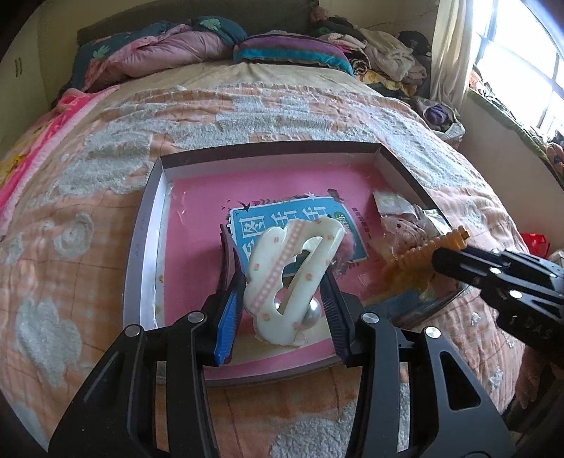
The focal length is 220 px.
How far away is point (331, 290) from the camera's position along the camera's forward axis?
97 mm

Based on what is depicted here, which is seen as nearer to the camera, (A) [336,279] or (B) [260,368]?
(B) [260,368]

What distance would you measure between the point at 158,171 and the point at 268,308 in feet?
0.66

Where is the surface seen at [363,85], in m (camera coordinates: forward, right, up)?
(0.714, 0.337, 0.572)

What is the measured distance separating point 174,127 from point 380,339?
404mm

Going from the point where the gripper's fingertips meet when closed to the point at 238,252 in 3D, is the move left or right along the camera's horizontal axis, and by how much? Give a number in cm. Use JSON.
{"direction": "left", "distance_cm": 3.6}

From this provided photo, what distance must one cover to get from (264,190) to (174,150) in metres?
0.16

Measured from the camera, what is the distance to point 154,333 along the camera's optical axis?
0.07 meters

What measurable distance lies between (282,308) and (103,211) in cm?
24.2

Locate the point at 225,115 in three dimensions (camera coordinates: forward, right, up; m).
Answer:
(0.365, -0.106, 0.207)

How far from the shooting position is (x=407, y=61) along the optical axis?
107.8 cm

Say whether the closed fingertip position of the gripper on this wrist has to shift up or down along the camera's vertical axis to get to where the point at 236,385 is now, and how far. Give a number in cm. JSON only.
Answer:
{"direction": "down", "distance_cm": 5.6}

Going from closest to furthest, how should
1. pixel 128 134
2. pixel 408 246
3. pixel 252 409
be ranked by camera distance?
pixel 252 409
pixel 408 246
pixel 128 134

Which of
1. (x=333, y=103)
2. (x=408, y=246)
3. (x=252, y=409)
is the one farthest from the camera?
(x=333, y=103)

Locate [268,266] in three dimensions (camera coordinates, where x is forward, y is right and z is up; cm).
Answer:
(10.3, -0.6, -2.0)

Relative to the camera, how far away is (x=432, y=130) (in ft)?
3.47

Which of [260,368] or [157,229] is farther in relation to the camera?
[157,229]

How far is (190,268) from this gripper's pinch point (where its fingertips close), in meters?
0.09

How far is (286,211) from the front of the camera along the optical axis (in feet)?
0.72

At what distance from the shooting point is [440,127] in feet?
3.42

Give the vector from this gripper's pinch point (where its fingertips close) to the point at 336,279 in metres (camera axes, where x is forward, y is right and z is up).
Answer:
(0.048, 0.047, -0.012)

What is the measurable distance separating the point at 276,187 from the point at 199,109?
28.0cm

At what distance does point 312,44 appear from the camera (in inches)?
31.56

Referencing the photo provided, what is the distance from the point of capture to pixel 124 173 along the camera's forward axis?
243mm

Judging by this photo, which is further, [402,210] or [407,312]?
[402,210]

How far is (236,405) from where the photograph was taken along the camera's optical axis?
108 millimetres

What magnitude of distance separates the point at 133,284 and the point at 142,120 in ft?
1.26
